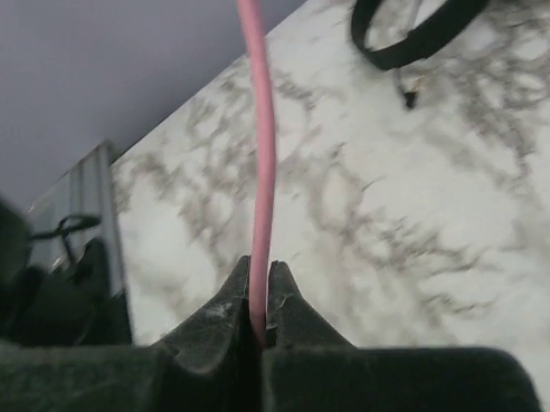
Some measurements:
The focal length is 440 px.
what depth is pixel (302, 184) at
Use cm. Number only. 34.1
Tell me whether pixel (133, 0) is closer to the camera than pixel (537, 86). Nope
Which is nearer to the camera, would you say: pixel (529, 35) or pixel (391, 294)? pixel (391, 294)
What's the distance from my viewpoint to pixel (143, 9)? Use cm. Number only. 52.0
What is the distance between pixel (143, 9) and pixel (133, 0), measured point to point? Use cm. Number only. 1.4
Tell me how far into the scene pixel (47, 191) sits, measured from the camera. Use cm. Number only. 61.2
Measure the straight-line distance from pixel (529, 35) to pixel (302, 184). Use cm. Number only. 19.3
